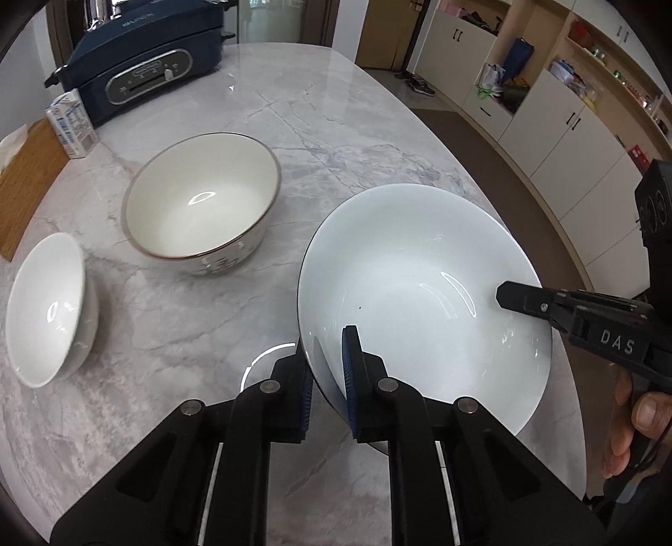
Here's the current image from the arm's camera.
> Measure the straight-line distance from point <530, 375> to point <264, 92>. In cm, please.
44.5
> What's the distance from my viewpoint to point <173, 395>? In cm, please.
14.1
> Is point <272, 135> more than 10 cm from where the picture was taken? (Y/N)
Y
